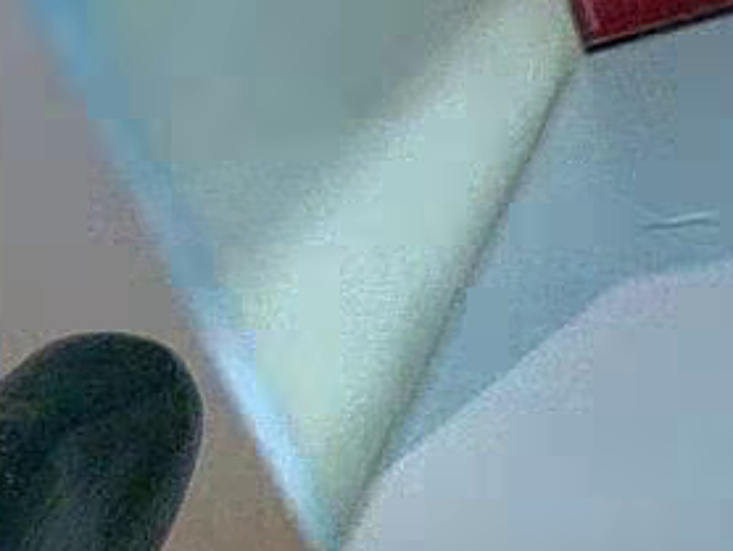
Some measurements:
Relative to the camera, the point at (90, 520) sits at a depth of 8 centimetres.
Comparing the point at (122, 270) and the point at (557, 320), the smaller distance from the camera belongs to the point at (122, 270).
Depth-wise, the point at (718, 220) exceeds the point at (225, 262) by 10 centimetres.
